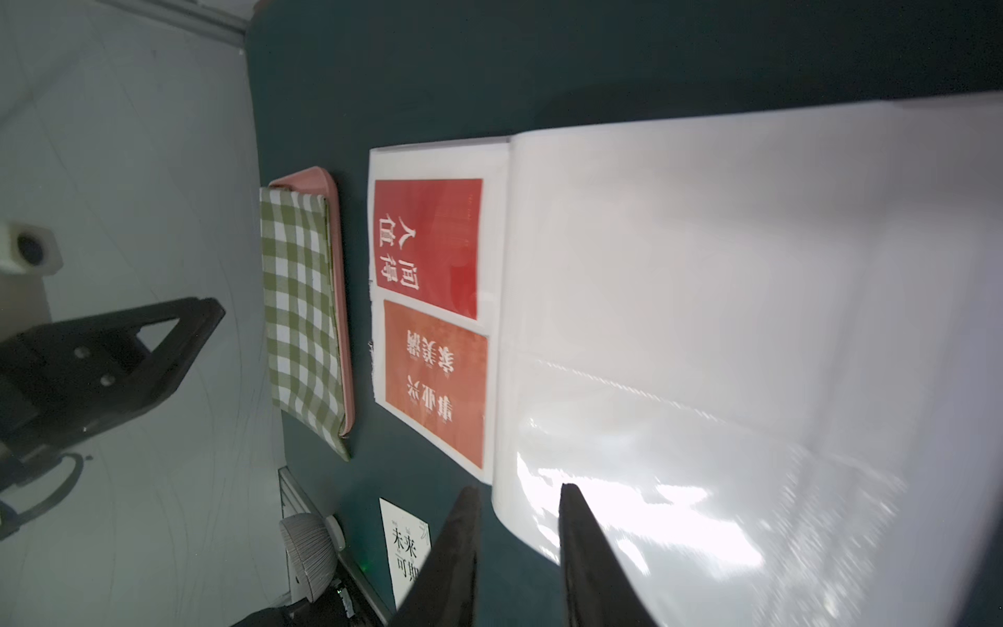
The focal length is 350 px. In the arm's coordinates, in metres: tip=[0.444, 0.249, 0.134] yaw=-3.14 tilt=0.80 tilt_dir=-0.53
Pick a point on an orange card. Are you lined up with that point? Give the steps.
Orange card: at (434, 379)
Spot straight below the gripper: (647, 406)
Error right in the image ≈ -0.186 m
Error up in the image ≈ -0.026 m (measured parallel to the ground, though from here the point appears above the landing spot)
Image right, in the arm's axes = (cos(yaw), sin(yaw)) = (cos(-3.14), sin(-3.14)) = (-1.000, -0.002)
Image up, in the arm's axes = (-sin(yaw), cos(yaw)) = (0.002, -1.000)
Move = error right × image right + error up × image up = -0.186 × (-1.000, -0.002) + (-0.026) × (0.002, -1.000) = (0.186, 0.026) m
Target = tip + move = (0.444, 0.249) + (0.186, 0.026) = (0.630, 0.275) m
Length of the move = √(0.186² + 0.026²) = 0.188 m
Lined up (within 0.02 m)? 0.188 ≥ 0.02, so no
